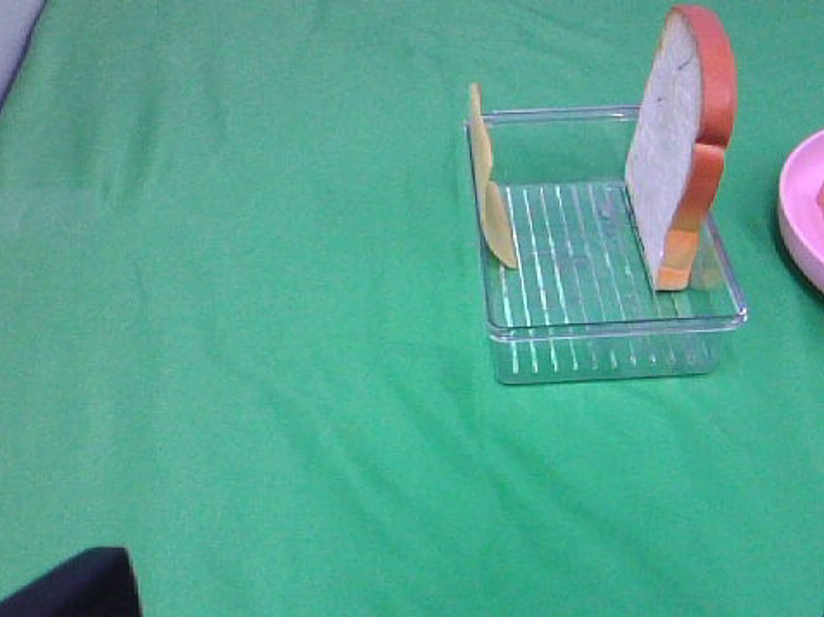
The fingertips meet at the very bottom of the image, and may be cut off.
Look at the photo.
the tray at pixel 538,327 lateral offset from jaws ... 3 cm to the right
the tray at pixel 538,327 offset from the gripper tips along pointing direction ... 32 cm
